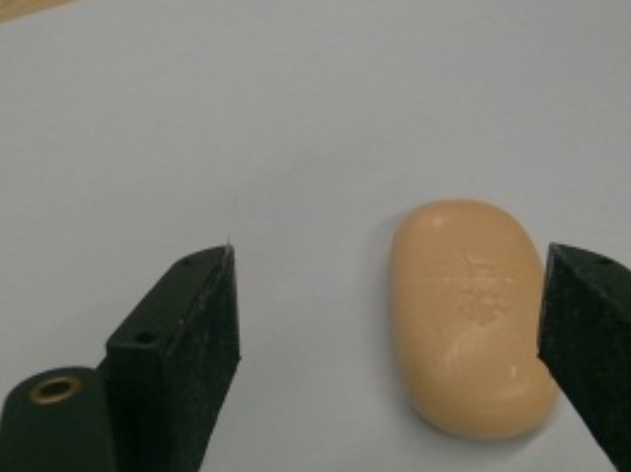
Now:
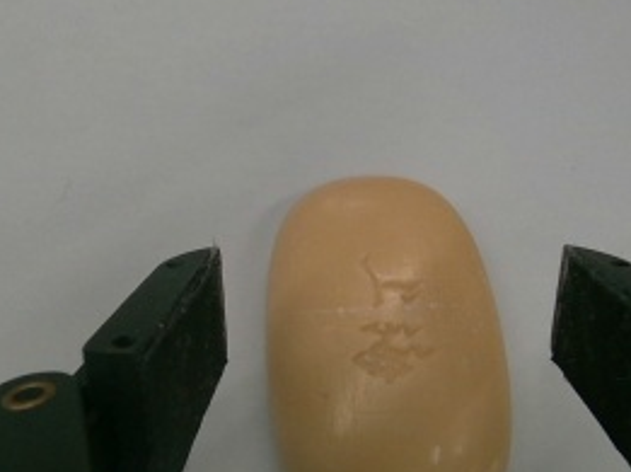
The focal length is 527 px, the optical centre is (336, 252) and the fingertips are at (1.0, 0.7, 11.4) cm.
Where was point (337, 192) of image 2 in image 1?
[437, 208]
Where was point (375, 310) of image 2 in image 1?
[470, 281]
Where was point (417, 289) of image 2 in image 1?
[497, 269]
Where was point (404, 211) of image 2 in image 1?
[486, 221]
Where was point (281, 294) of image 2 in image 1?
[402, 268]
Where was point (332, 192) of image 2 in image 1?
[434, 208]
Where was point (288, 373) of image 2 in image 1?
[410, 317]
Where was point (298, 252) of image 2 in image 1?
[414, 243]
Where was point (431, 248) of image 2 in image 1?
[505, 245]
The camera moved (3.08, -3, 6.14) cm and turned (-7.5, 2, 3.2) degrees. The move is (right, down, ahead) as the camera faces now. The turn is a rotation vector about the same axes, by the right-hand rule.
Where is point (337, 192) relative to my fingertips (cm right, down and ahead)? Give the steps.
In image 1: (437, 208)
Lens distortion: small
Corrected for the turn = (437, 208) rotated by (7.5, -2, -3.2) degrees = (415, 133)
Disparity in x = 415 - 337 = 78 px
Pixels from centre = 415 - 336 = 79 px
Depth = (focal length * move right - pixels from centre * move ahead) / disparity = (527 * 3.08 - 79 * 6.14) / 78 = (1623.16 - 485.06) / 78 = 1138.1 / 78 = 14.6 cm
Right of the camera = (x - centre x) * depth / focal length = (337 - 336) * 14.6 / 527 = 0.0 cm
Down from the camera = (y - centre y) * depth / focal length = (192 - 252) * 14.6 / 527 = -1.7 cm
Offset = (right, down, depth) - fingertips = (0.0, -1.7, 14.6) - (1.0, 0.7, 11.4) = (-1.0, -2.4, 3.2) cm
Between the fingers? no
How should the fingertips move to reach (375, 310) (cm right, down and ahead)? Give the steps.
In image 1: (470, 281)
Lens distortion: small
Corrected for the turn = (470, 281) rotated by (7.5, -2, -3.2) degrees = (450, 205)
Disparity in y = 205 - 310 = -105 px
Pixels from centre = 205 - 252 = -47 px
Depth = (focal length * move down - pixels from centre * move ahead) / disparity = (527 * (-3) - (-47) * 6.14) / (-105) = (-1581 - (-288.58)) / (-105) = -1292.42 / (-105) = 12.3 cm
Right of the camera = (x - centre x) * depth / focal length = (375 - 336) * 12.3 / 527 = 0.9 cm
Down from the camera = (y - centre y) * depth / focal length = (310 - 252) * 12.3 / 527 = 1.4 cm
Offset = (right, down, depth) - fingertips = (0.9, 1.4, 12.3) - (1.0, 0.7, 11.4) = (-0.1, 0.7, 0.9) cm
Between the fingers? maybe
